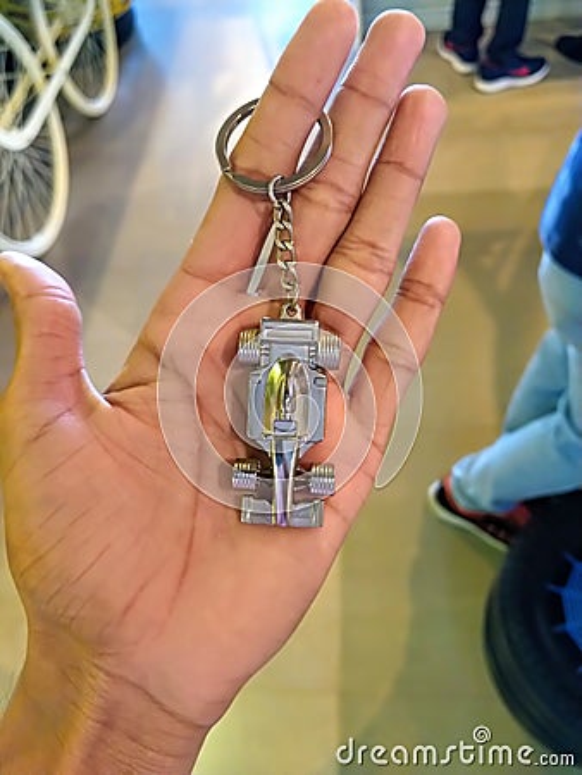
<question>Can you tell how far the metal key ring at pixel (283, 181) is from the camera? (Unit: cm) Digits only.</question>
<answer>36.0</answer>
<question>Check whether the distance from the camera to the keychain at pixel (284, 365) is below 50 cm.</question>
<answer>Yes.</answer>
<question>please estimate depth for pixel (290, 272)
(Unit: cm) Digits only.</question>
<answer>36.3</answer>
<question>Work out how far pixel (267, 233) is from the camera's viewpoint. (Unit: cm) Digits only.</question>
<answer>36.9</answer>
